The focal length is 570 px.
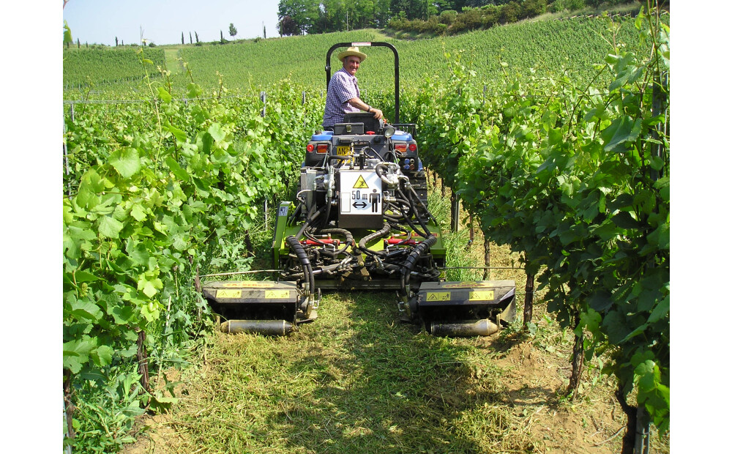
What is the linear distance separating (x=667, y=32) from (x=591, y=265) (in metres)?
1.15

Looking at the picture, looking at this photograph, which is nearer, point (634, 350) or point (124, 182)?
point (634, 350)

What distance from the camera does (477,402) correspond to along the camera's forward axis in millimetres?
3564

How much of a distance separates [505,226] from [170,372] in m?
2.59

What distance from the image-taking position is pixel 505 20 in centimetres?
3934

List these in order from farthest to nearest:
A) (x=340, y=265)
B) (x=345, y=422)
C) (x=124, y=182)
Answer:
(x=340, y=265) > (x=345, y=422) > (x=124, y=182)

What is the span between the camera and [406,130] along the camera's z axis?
1188cm

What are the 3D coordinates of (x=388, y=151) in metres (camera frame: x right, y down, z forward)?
(0.24, -0.82, 6.23)

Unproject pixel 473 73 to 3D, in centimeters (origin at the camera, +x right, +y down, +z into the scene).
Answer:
(143, -203, 752)

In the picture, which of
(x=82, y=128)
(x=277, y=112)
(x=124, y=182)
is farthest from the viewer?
(x=277, y=112)

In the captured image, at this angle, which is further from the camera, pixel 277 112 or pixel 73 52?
pixel 277 112

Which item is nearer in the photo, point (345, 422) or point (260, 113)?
point (345, 422)

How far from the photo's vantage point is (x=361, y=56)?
782cm

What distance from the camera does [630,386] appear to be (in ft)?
7.04

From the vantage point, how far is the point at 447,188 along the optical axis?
10984mm

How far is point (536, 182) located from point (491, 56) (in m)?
32.6

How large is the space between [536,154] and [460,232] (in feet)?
12.5

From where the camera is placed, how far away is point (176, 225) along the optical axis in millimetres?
3340

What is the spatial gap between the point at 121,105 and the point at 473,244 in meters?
9.71

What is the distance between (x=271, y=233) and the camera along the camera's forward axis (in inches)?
280

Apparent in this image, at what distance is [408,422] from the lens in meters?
3.34

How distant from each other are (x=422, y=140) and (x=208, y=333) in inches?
224

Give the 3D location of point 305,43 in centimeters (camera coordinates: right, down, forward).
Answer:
(-537, -1630, 5053)
